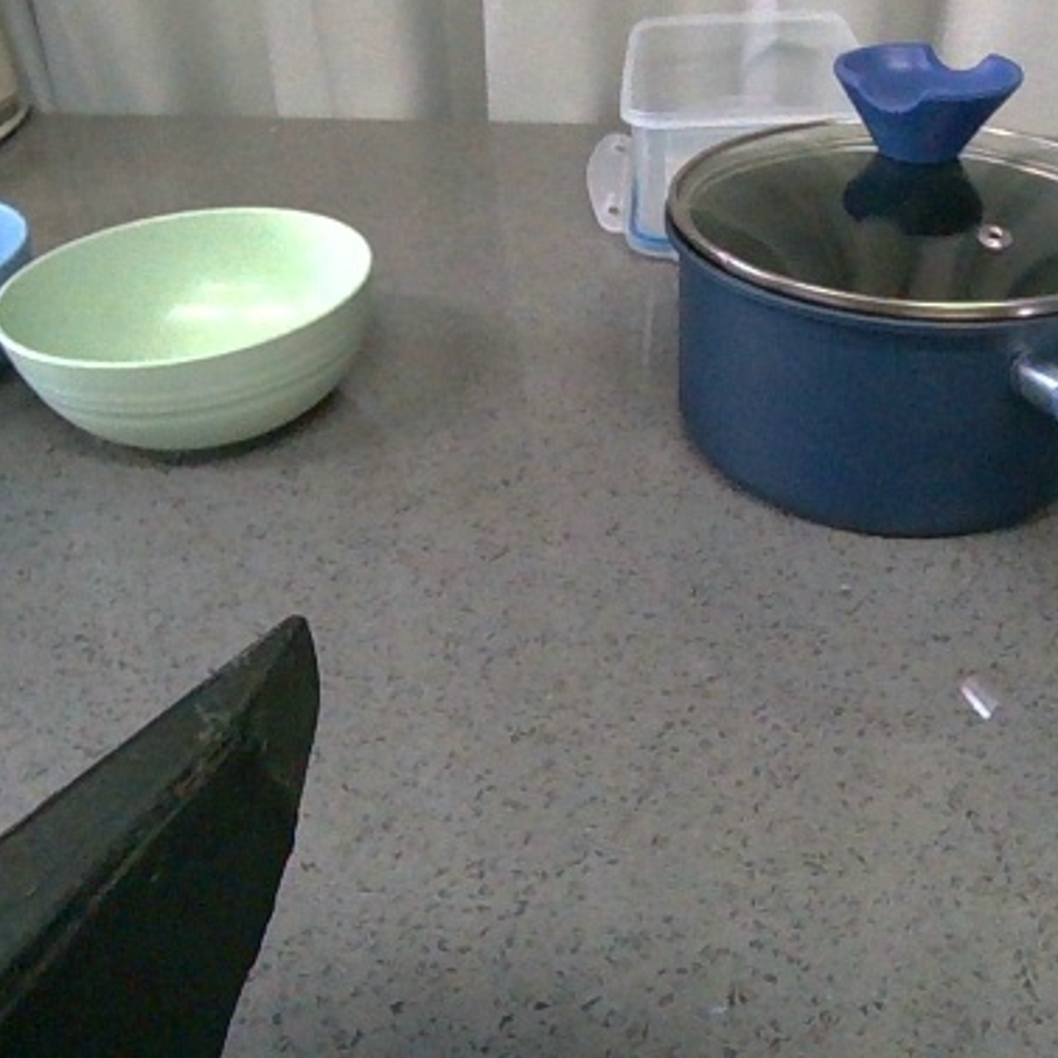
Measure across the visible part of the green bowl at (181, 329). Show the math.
Real size ≈ 11.6 cm
Edges: (15, 366), (362, 296)
Apparent size = sqrt((362 - 15)^2 + (366 - 296)^2) = 354 px
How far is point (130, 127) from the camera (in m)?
0.756
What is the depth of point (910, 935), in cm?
25.0
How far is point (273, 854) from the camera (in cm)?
9.1
